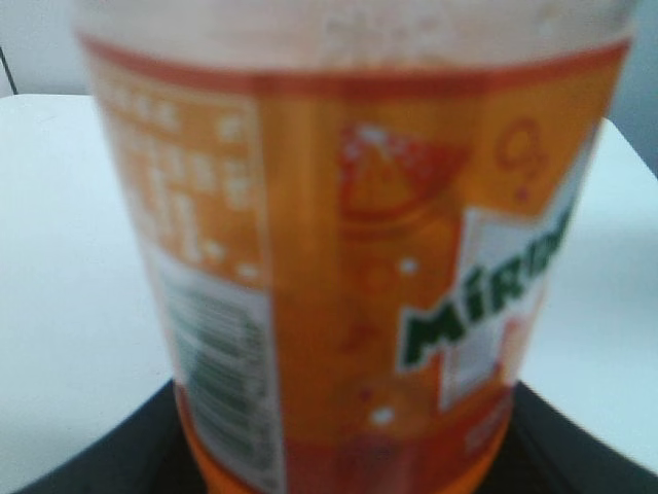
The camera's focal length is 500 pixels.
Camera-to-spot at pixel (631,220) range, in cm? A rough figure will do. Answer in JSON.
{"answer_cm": 31}
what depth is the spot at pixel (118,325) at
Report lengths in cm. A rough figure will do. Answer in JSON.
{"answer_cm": 26}
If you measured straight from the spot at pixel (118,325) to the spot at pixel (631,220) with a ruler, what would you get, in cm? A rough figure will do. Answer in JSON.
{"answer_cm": 30}
